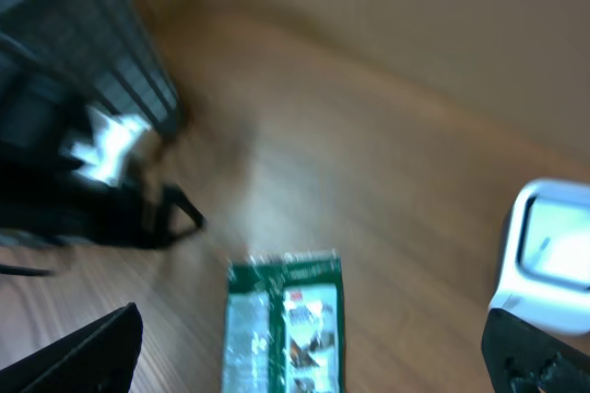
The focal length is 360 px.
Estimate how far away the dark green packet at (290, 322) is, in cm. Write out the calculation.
Actual span ≈ 13.8 cm
Edges: (226, 322), (343, 322)
Apparent span = 343 - 226 = 117 px
Depth = focal length × actual span / apparent span = 360 × 13.8 / 117 = 42.5 cm
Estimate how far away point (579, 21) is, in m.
0.330
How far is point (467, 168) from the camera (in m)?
0.468
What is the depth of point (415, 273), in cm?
41.1
